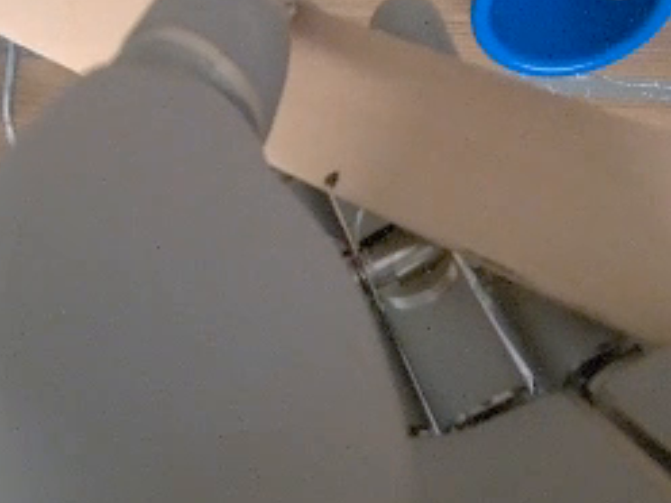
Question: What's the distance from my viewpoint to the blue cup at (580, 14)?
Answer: 304 mm

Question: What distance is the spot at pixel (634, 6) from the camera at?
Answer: 282 mm

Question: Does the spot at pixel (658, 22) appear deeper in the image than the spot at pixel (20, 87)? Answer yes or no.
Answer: no

